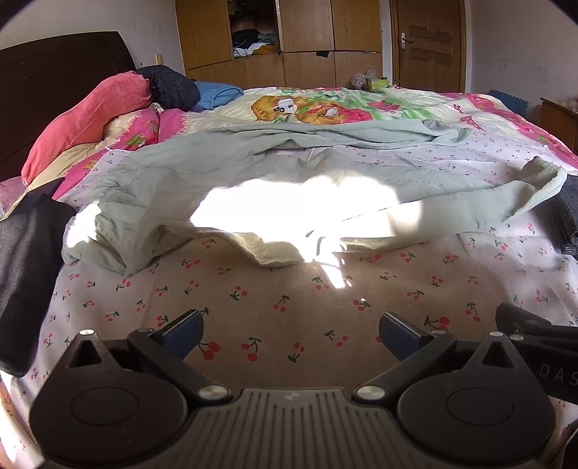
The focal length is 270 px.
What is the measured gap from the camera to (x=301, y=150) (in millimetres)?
379

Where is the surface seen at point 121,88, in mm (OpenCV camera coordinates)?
(-531, -507, 600)

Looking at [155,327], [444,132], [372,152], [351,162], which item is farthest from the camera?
[444,132]

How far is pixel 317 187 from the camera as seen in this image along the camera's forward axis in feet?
0.89

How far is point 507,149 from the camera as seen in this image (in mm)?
413

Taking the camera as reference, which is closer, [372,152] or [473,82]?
[372,152]

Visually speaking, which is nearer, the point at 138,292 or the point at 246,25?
the point at 138,292

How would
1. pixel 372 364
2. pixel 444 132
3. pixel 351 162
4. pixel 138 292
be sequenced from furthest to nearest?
1. pixel 444 132
2. pixel 351 162
3. pixel 138 292
4. pixel 372 364

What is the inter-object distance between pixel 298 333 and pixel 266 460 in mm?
128

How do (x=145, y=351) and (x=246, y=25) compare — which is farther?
(x=246, y=25)

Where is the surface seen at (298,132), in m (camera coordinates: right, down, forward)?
(0.011, -0.202, 0.430)

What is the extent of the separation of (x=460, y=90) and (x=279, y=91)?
8.196 ft

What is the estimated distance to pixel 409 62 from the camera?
2.05 m

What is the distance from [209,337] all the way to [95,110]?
76.3cm

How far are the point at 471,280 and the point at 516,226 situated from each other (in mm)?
146

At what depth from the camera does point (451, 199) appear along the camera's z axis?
0.24 metres

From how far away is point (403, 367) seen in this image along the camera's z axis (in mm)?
69

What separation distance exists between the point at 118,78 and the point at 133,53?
3.069 feet

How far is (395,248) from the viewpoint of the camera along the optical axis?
0.720 ft

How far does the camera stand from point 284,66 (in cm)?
178.9

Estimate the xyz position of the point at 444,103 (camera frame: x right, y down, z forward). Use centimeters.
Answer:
(48.9, -47.1, 66.4)

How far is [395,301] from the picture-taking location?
0.17m

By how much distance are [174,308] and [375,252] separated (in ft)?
0.55
